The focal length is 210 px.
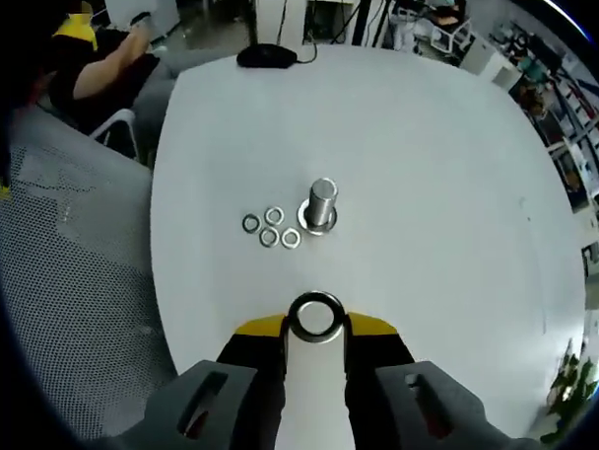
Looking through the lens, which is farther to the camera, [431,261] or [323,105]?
[323,105]

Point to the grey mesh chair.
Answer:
(67,283)

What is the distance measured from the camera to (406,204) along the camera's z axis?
8.31 inches

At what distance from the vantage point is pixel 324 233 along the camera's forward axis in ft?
0.61

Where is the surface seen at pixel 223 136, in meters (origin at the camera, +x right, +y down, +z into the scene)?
(-0.098, -0.111, 0.235)

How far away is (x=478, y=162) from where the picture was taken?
0.24 metres

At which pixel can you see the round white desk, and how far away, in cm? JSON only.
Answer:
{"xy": [452, 185], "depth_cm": 22.3}

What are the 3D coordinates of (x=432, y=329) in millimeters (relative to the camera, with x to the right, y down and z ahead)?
(140, 112, 168)

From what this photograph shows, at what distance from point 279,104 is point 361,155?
0.443 ft

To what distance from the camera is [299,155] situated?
0.744ft

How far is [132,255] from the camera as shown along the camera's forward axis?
0.616 feet

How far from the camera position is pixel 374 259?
0.19m

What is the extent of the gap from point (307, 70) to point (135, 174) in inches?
12.27

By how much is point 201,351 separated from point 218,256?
100mm

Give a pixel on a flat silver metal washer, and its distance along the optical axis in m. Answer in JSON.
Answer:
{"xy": [316, 317], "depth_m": 0.175}

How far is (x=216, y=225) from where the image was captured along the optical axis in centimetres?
20.0

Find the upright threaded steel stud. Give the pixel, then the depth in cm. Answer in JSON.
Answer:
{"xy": [322, 203], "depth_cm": 14.3}

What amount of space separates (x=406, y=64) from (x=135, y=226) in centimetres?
59.1

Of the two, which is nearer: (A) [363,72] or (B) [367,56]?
(A) [363,72]

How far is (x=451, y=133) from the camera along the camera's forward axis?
25.7cm

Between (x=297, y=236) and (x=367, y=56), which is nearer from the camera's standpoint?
(x=297, y=236)
